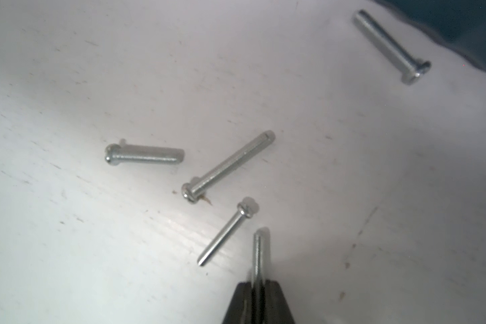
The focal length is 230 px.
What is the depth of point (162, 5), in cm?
9.7
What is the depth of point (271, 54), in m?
0.091
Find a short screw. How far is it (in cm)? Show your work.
Location: (246, 207)
Edge pixels: (199, 265), (253, 200)
Span in pixels = √((253 − 199)² + (265 − 200)²) = 85 px
Actual span ≈ 3.4 cm
Distance = focal length × actual span / span in pixels = 230 × 3.4 / 85 = 9.2 cm
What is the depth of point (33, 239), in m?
0.110
